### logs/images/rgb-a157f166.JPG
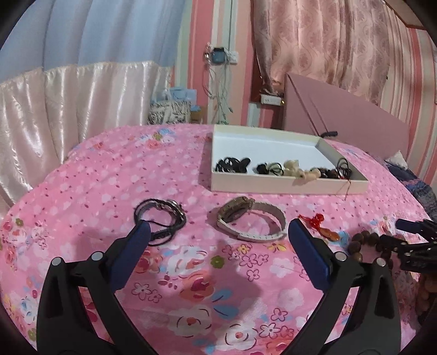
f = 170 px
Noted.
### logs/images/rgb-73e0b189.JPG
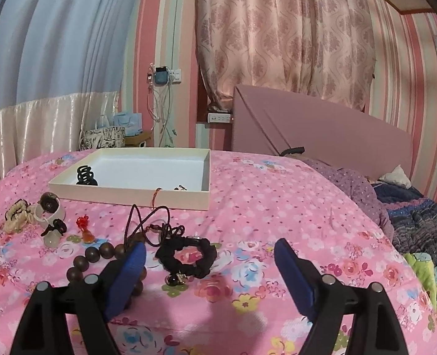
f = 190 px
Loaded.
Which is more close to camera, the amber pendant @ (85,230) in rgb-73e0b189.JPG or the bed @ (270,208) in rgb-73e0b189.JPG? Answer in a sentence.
The nearer one is the amber pendant.
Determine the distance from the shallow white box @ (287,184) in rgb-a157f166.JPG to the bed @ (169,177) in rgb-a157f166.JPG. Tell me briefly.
~7.4 inches
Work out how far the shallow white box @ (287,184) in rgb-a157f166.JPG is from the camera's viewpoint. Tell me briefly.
9.6 inches, roughly.
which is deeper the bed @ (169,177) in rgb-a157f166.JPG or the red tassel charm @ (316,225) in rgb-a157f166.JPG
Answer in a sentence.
The bed is further.
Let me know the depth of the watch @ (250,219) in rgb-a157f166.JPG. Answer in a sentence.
That's 8.1 inches.
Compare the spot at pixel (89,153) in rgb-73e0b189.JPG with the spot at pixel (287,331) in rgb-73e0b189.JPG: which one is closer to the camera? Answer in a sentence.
The spot at pixel (287,331) in rgb-73e0b189.JPG is nearer the lens.
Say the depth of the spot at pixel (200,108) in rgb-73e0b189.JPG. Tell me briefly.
Approximately 46.0 inches.
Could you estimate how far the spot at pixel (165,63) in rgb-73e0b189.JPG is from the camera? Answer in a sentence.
I'd estimate 40.9 inches.
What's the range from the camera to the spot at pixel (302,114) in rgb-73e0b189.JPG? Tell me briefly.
Estimated at 43.7 inches.
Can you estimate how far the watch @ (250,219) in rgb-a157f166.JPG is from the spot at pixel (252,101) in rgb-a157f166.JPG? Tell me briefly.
Roughly 42.1 inches.
